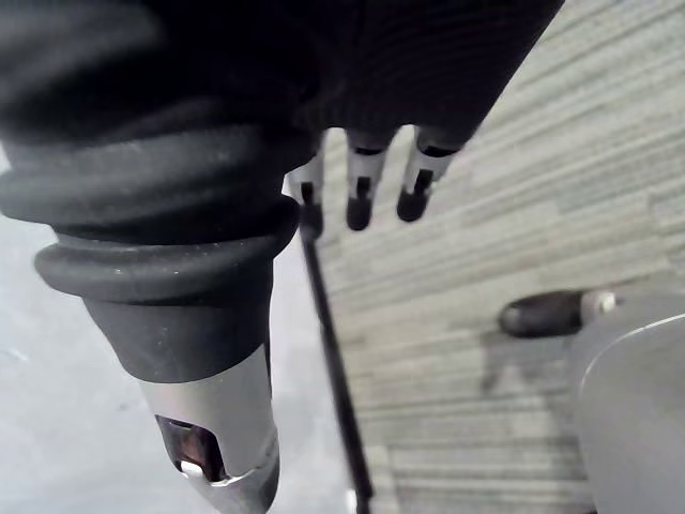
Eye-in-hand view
Taking depth into account, the spot at column 572, row 282 and the spot at column 539, row 353 are 12 centimeters apart.
The straight-line distance between the spot at column 514, row 255 and the spot at column 61, row 57 is 59 centimeters.
Seen from the camera, the spot at column 61, row 57 lies at a depth of 4 centimeters.
